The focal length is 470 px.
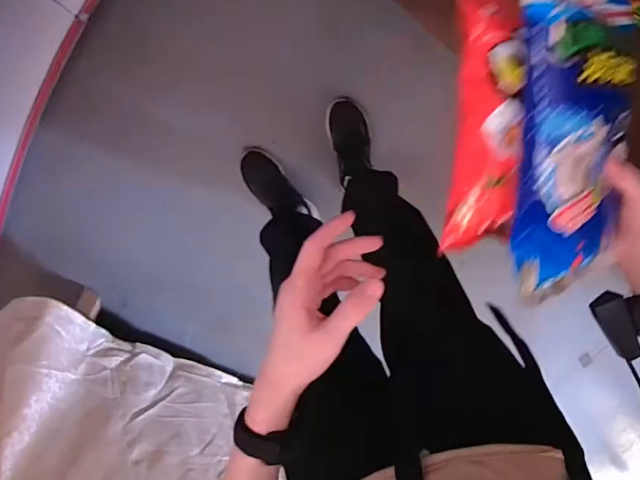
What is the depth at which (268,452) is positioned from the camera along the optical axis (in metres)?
0.369

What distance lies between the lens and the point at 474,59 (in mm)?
310

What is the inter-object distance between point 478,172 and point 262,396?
24.6 centimetres

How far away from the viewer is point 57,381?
3.024 ft

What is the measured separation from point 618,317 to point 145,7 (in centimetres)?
107.8

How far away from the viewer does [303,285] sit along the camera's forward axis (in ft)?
1.243

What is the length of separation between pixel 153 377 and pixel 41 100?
0.727 meters

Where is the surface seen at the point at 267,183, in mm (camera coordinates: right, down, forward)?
(-129, -134, 1127)

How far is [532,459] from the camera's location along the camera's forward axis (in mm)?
423

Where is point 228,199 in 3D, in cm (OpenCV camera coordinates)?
(-22.8, -9.7, 114.4)

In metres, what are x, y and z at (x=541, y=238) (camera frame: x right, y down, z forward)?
(0.145, 0.000, 0.286)

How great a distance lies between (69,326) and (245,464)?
920 mm

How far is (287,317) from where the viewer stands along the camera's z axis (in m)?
0.367

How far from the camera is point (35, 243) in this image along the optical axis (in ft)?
3.985

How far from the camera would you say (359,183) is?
1030mm

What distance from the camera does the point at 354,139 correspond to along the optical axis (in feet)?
3.523
